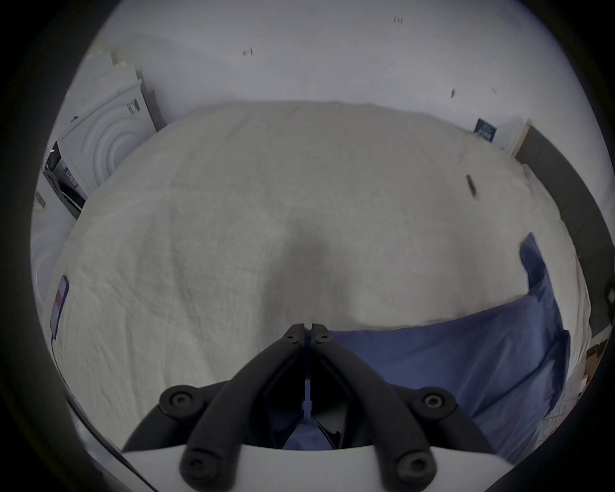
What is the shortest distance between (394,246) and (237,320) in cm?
19.3

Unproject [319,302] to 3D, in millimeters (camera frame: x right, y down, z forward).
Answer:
(11, 55, 171)

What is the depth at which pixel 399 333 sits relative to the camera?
0.150 meters

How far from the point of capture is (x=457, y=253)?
19.8cm

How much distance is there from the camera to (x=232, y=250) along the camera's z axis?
0.660 feet

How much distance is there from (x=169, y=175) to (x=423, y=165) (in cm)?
54.1

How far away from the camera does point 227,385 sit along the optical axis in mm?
50

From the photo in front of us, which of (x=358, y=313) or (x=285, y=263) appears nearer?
(x=358, y=313)

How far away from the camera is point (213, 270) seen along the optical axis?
7.39 inches

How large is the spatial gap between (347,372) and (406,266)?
0.165m

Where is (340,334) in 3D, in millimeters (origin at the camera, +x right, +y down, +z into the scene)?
(29, 81, 153)

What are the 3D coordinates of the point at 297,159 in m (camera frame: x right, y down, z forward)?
(-0.019, -0.153, 0.298)

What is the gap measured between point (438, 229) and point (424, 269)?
0.259 ft

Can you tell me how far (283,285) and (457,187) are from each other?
1.250 feet

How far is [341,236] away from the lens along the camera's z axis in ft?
0.692

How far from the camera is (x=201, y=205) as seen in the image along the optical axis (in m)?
0.240

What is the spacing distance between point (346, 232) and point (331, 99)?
79.8 centimetres

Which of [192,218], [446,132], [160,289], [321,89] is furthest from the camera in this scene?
[321,89]

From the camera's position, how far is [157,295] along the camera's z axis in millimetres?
168

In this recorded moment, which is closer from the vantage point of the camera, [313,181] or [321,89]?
[313,181]

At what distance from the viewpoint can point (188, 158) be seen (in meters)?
0.325

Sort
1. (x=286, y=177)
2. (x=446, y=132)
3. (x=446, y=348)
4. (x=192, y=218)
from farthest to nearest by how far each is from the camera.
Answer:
(x=446, y=132) > (x=286, y=177) > (x=192, y=218) > (x=446, y=348)

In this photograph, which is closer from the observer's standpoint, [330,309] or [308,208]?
[330,309]
